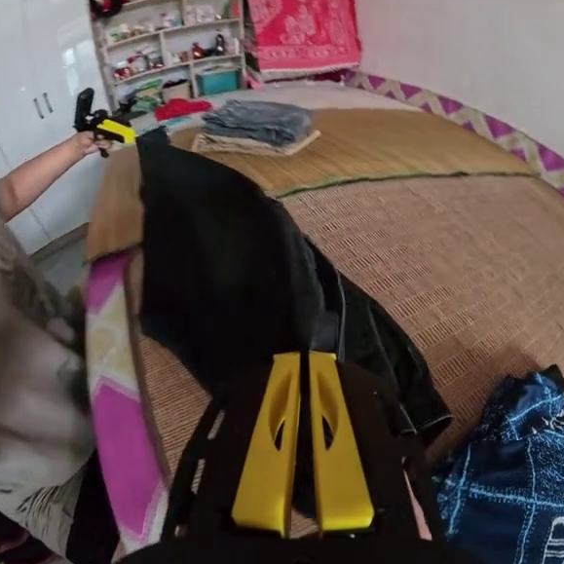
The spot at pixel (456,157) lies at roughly 1182 mm from the camera.
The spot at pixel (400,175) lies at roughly 966 mm from the camera.
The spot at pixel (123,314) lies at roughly 555 mm from the camera.
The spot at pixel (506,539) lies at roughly 178 mm from the camera.
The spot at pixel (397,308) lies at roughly 530 mm from the camera.
